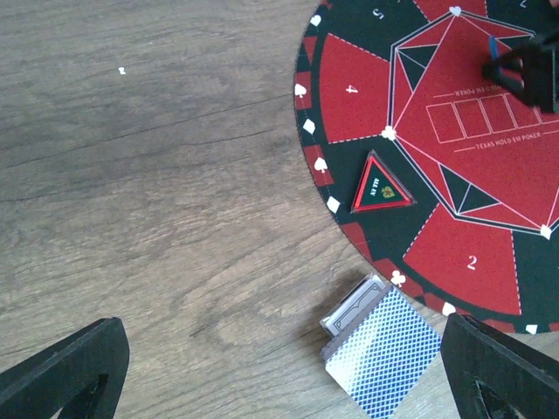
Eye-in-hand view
(1) Please identify which of the point at (148, 291) and the point at (472, 353) is nearest the camera.
Solution: the point at (472, 353)
(2) The point at (487, 378) vs the point at (225, 277): is the first one nearer the camera? (Y/N)
Solution: Y
(3) What depth does the camera see the point at (355, 327) at (cm)?
Solution: about 27.4cm
(4) Please tell me the depth of the point at (375, 265) as seen from the camera. Give it in cm.
Solution: about 32.6cm
(5) Where along the depth axis is the point at (362, 288), counting from the camera (cm)?
Solution: about 30.2cm
(6) Please give distance of the point at (148, 291) from the point at (362, 288). Give it in cm.
Solution: about 18.3cm
(7) How far is it from the point at (375, 265) over to the point at (355, 327) (cm)?
Solution: about 7.3cm
